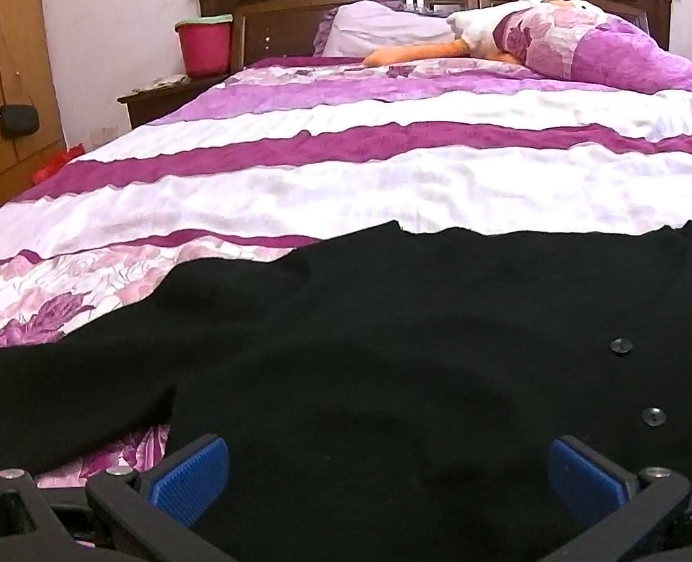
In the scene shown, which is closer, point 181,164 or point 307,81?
point 181,164

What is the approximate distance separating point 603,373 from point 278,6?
211.0cm

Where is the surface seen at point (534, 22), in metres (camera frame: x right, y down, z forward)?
(0.460, -0.672, 1.081)

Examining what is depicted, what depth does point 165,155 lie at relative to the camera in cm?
78.2

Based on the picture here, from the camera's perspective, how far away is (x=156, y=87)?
184.9 cm

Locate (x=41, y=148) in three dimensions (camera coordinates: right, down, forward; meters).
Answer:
(-1.569, -0.704, 2.144)

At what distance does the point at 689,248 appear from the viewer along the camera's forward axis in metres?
0.32

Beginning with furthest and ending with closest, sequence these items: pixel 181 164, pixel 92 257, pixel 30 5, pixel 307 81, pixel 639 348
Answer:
pixel 30 5 > pixel 307 81 > pixel 181 164 > pixel 92 257 > pixel 639 348

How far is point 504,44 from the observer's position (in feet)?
4.15

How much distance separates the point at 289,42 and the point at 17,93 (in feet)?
4.47

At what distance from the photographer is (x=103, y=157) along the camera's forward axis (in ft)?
2.79

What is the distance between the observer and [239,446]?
0.19 metres

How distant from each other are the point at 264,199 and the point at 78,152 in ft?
7.68

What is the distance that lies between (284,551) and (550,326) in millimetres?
182

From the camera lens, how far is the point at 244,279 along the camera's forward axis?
1.026 feet

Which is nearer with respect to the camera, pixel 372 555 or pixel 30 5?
pixel 372 555

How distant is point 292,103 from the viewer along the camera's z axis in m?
1.09

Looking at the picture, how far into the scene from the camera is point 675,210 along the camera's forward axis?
1.240 feet

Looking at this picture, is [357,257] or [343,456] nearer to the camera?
[343,456]

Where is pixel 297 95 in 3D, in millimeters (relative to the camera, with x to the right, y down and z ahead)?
(-126, -469, 1191)

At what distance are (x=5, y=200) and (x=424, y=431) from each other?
2398 mm

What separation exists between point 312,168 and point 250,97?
840 mm

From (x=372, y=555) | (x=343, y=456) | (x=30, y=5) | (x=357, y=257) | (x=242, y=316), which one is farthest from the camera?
(x=30, y=5)
